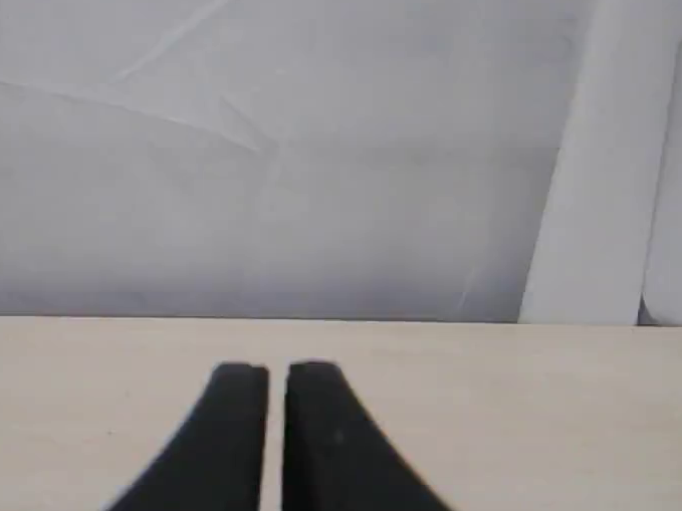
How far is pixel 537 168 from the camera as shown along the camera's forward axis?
2.522ft

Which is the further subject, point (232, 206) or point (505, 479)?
point (232, 206)

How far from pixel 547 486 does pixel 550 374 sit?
0.16 metres

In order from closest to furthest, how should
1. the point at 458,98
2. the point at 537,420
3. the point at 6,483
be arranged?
the point at 6,483 → the point at 537,420 → the point at 458,98

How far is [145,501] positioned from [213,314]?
70.2 centimetres

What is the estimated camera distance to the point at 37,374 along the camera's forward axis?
0.61m

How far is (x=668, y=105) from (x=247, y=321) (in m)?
0.38

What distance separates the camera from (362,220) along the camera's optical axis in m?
0.76

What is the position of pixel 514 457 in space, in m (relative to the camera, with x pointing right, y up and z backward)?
(0.107, -0.125, -0.576)

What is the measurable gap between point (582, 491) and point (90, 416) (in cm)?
30.3

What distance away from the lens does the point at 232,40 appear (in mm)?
690

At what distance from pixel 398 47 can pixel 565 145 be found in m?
0.16

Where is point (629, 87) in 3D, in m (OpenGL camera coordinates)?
(0.225, 0.132, -0.727)

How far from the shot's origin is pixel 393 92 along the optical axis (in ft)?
2.38

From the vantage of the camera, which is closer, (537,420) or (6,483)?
(6,483)

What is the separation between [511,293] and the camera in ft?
2.65

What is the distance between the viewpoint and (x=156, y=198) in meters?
0.73

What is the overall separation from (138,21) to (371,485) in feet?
2.10

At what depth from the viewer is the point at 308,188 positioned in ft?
2.45

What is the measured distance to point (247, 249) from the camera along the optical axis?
75.8 centimetres

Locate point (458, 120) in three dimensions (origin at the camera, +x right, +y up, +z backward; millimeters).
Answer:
(96, 110, -744)

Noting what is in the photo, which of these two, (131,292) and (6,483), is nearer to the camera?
(6,483)

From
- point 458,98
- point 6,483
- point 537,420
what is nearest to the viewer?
point 6,483
